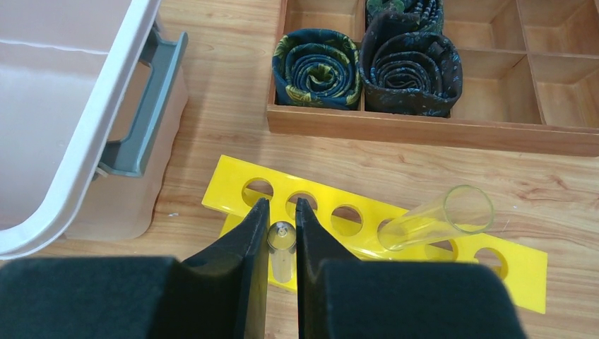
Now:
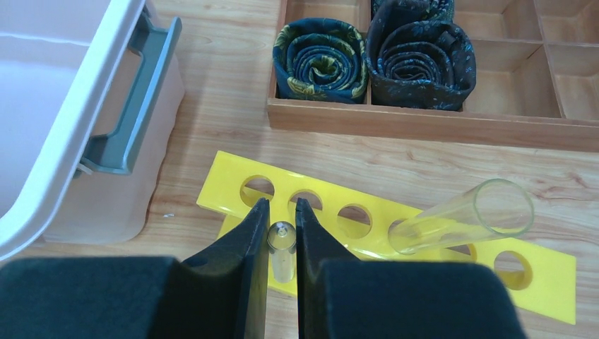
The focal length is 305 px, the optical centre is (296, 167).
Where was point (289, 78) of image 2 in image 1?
[288, 86]
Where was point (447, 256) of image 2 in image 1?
[433, 253]
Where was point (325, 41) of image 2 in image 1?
[321, 50]
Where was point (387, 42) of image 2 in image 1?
[380, 51]
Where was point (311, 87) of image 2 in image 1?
[308, 95]
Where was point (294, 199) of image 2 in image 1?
[292, 199]
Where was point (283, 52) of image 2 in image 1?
[282, 61]
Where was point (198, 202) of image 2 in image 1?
[203, 202]
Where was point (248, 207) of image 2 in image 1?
[248, 207]
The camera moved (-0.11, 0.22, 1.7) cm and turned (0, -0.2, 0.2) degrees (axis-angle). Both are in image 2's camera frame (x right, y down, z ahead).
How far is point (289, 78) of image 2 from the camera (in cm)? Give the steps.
Same point in image 1: (288, 86)
Lens distortion: small
Corrected for the turn = (288, 86) rotated by (0, 0.2, -0.2) degrees = (289, 86)
Parallax in y = 86 − 78 = 8 px, too small to triangulate
Estimated depth ≈ 24.6 cm
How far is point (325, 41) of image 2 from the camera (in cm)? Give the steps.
Same point in image 1: (321, 50)
Lens distortion: small
Corrected for the turn = (321, 50) rotated by (0, 0.2, -0.2) degrees = (322, 50)
Parallax in y = 50 − 41 = 9 px, too small to triangulate
Estimated depth ≈ 28.9 cm
